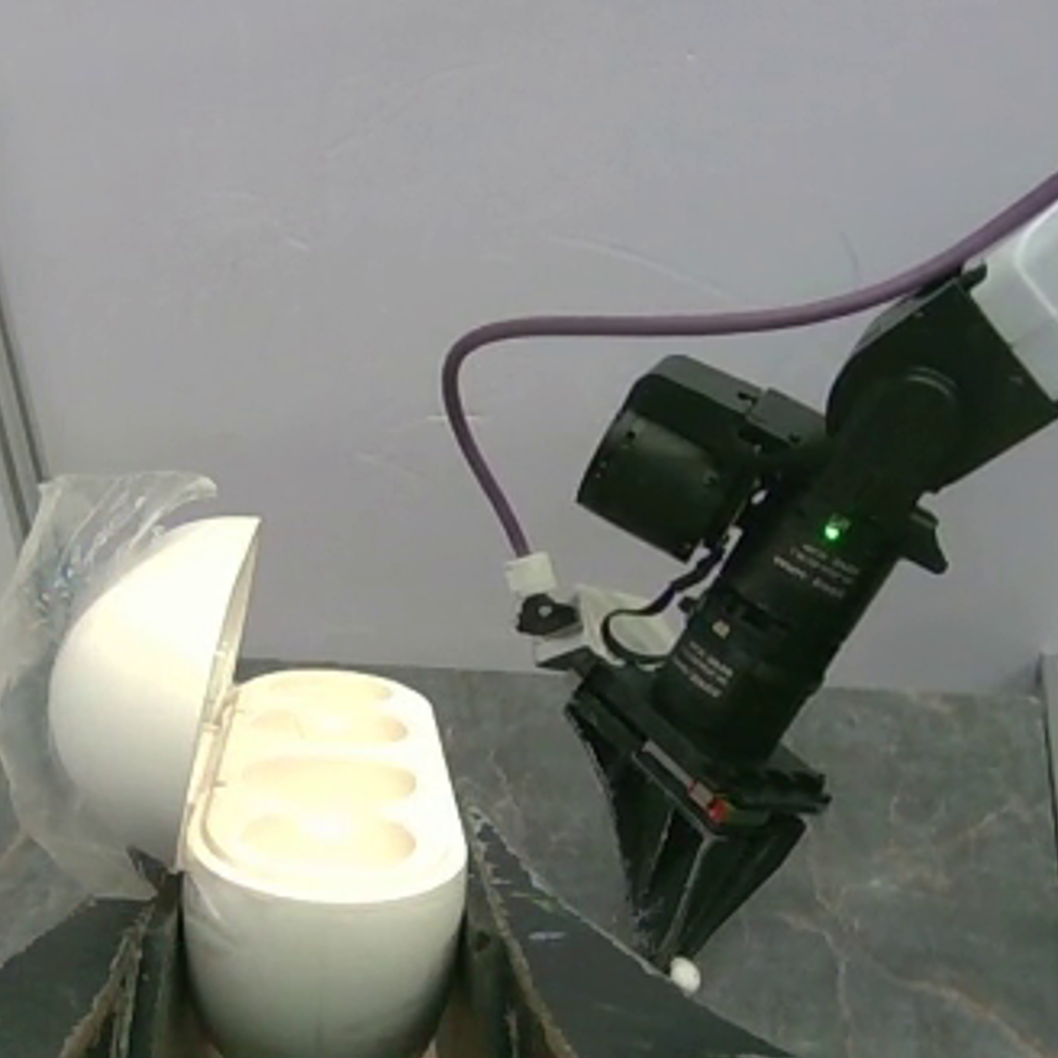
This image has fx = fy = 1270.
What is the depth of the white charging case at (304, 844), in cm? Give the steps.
True size ≈ 5.5 cm
Endpoints: (148, 555), (418, 1055)
Size in pixels = √((418 − 148)² + (1055 − 555)²) = 568 px
Distance = focal length × true size ÷ size in pixels = 1270 × 5.5 ÷ 568 = 12.3 cm
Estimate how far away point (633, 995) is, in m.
0.091
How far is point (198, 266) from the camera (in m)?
0.879
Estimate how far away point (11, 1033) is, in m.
0.082
